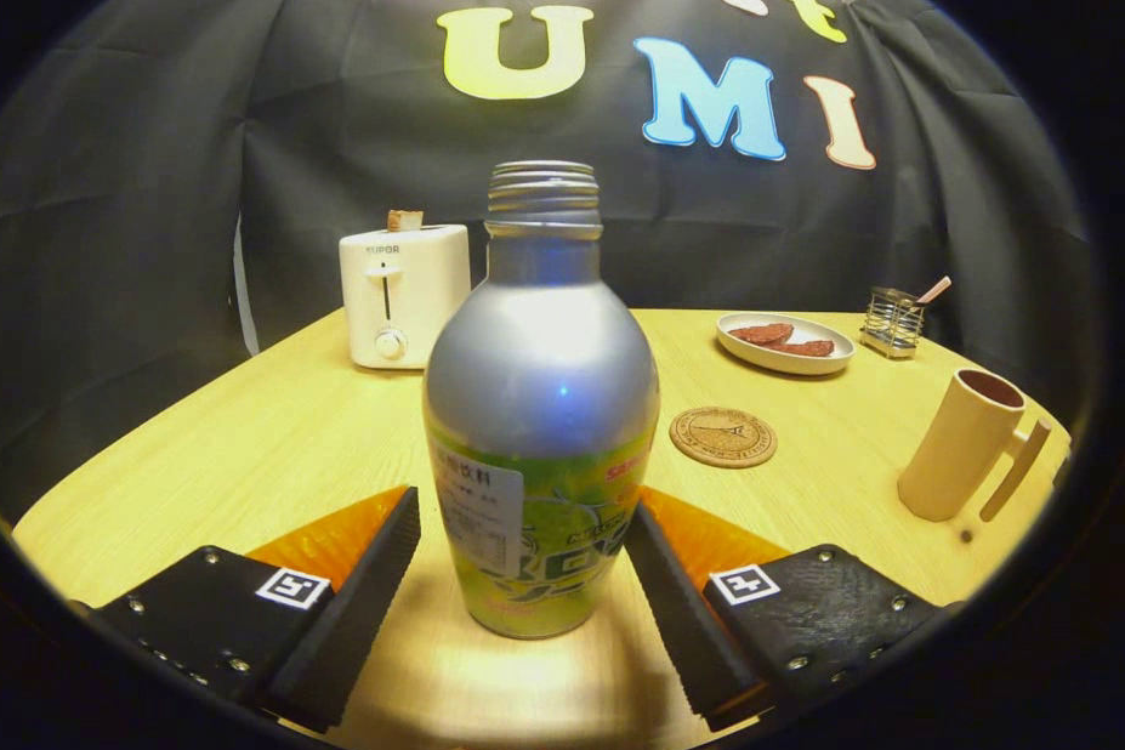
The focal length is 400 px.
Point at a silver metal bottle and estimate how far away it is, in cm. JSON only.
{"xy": [541, 373], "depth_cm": 8.4}
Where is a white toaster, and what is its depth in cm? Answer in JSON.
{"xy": [402, 267], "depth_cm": 35.2}
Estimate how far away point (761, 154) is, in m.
0.640
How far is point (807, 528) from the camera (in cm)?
16.4
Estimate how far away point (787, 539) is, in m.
0.161
